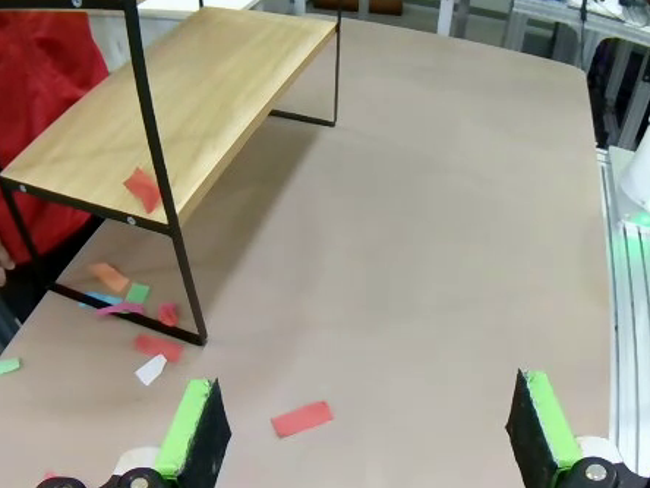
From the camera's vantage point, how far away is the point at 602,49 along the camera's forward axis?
214.4 cm

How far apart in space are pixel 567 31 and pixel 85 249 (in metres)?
2.33

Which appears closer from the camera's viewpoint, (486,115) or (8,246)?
(8,246)

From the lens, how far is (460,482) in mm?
406

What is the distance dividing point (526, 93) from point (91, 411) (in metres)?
0.81

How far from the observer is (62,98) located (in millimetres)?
659

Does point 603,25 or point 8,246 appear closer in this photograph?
point 8,246

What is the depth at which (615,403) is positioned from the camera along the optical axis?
60.0 centimetres

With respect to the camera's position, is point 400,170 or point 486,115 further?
point 486,115

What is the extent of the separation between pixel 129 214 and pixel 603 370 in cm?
46.7

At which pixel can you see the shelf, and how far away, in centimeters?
(176,60), 56.7 centimeters

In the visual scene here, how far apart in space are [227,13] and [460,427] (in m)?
0.58

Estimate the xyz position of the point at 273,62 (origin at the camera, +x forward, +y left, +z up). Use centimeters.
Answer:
(56.7, 5.9, 20.1)

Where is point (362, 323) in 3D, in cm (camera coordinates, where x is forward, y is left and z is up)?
(52.2, -3.7, -7.8)

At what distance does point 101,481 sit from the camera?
1.305 feet

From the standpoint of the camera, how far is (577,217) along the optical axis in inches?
25.09

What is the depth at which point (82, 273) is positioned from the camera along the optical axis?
56.2 centimetres

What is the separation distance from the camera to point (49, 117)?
640 mm
